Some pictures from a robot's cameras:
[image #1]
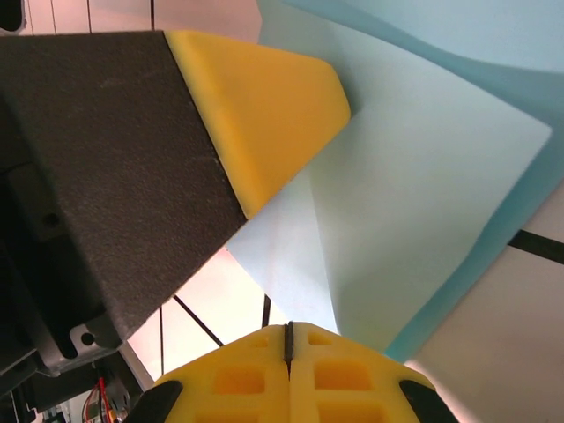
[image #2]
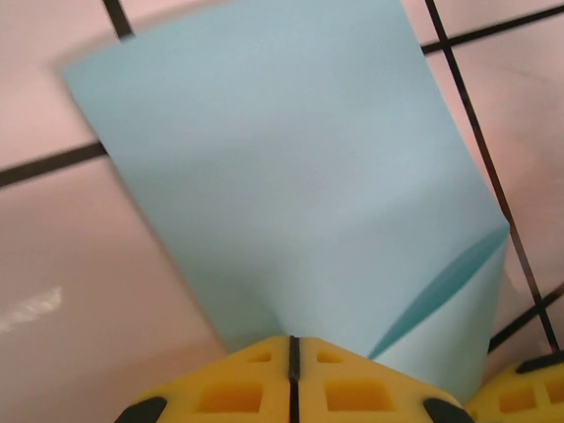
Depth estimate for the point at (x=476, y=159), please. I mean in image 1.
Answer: Approximately 73 mm.
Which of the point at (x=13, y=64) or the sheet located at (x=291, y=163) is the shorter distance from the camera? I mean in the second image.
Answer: The point at (x=13, y=64).
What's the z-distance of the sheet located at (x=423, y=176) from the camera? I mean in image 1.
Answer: That's 82 mm.
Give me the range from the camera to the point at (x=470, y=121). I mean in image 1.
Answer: Estimated at 72 mm.
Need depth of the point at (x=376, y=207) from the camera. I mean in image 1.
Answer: Somewhere near 93 mm.
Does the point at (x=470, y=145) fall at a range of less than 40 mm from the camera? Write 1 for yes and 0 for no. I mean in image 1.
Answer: 0
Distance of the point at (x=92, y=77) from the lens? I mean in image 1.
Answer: 60 mm from the camera.
